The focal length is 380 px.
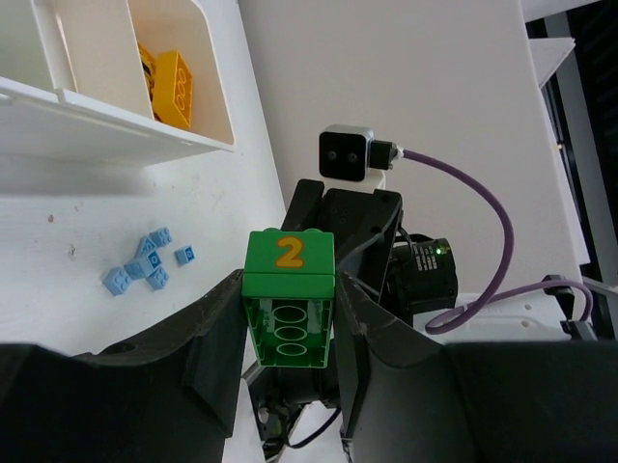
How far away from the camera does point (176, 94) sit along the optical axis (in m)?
0.33

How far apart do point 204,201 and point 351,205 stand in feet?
0.80

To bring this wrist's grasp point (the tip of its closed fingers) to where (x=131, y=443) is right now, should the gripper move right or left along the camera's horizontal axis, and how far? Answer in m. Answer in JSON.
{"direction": "left", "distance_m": 0.020}

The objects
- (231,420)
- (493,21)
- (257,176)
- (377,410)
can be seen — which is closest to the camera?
(377,410)

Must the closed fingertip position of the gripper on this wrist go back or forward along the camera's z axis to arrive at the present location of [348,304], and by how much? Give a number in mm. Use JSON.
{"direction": "back", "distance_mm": 44}

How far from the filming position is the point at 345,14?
800 millimetres

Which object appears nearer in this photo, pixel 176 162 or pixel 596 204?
pixel 176 162

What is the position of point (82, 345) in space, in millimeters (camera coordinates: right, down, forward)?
(-159, 76, 260)

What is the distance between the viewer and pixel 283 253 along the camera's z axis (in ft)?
0.47

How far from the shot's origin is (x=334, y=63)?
81.0 cm

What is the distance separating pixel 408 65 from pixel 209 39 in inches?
21.40

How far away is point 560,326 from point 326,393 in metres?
0.29

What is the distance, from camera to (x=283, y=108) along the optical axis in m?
0.84

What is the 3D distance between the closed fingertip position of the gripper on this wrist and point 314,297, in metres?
0.02

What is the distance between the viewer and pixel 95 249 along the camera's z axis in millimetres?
289

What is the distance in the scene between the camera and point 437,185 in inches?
30.61

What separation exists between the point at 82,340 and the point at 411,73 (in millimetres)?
754

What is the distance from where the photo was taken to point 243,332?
0.428 feet

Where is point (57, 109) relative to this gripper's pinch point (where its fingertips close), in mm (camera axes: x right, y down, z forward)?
(-116, -77, 29)

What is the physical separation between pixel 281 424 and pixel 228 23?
2.289 feet

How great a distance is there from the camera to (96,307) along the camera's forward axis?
278mm

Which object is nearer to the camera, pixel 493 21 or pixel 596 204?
pixel 493 21

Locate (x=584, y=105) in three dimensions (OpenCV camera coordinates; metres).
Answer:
(2.536, -1.216, 3.455)

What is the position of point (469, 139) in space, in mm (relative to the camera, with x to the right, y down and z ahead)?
(322, -197, 760)

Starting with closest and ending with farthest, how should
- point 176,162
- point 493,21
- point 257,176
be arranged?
point 176,162, point 257,176, point 493,21

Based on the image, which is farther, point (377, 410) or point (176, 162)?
point (176, 162)

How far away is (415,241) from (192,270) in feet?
0.78
